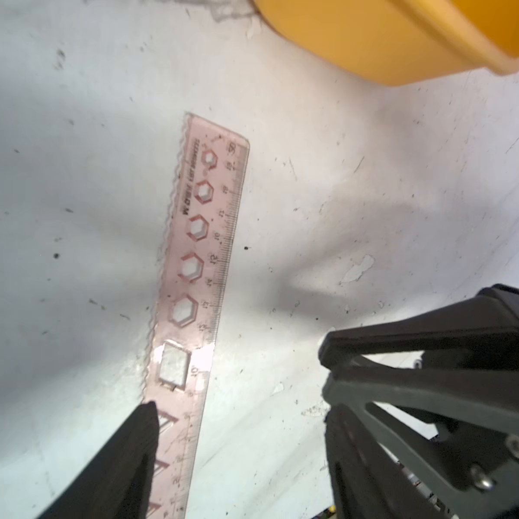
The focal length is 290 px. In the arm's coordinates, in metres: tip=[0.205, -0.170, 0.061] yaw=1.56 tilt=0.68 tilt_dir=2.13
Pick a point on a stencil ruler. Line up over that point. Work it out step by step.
Stencil ruler: at (197, 270)
Spot straight below the gripper: (188, 361)
Gap right in the image ~ 0.005 m
Gap up in the image ~ 0.040 m
Image right, in the arm's axes = (cos(yaw), sin(yaw)) = (cos(1.56), sin(1.56)) = (0.011, 1.000)
Image up, in the arm's axes = (-sin(yaw), cos(yaw)) = (-1.000, 0.011)
Move = gap right * image right + gap up * image up = 0.005 * (0.011, 1.000) + 0.040 * (-1.000, 0.011) = (-0.040, 0.005) m
Goal = tip + move = (0.205, -0.170) + (-0.040, 0.005) = (0.165, -0.165) m
Length of the move = sqrt((-0.040)**2 + 0.005**2) = 0.040 m
Lined up before the move (within 0.02 m)? 0.040 >= 0.02, so no
